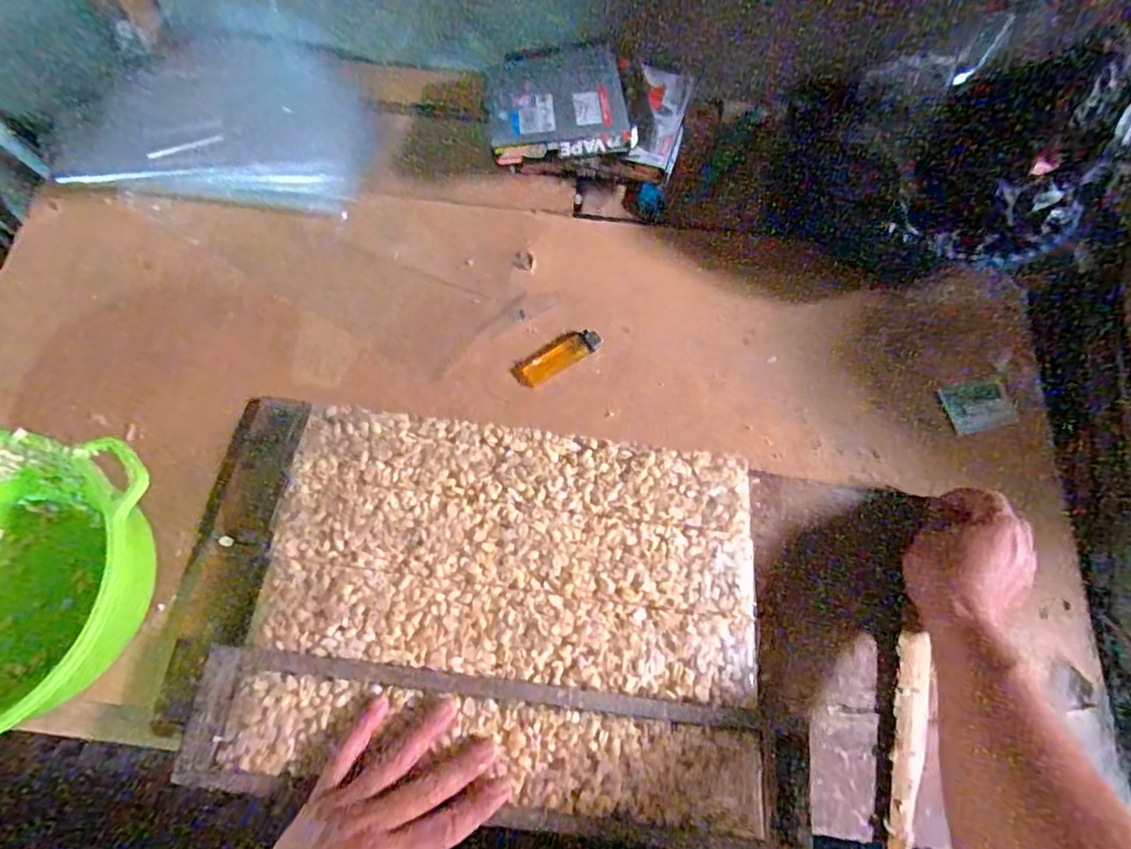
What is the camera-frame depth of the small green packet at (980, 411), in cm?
54.7
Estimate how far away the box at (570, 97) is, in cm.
59.2
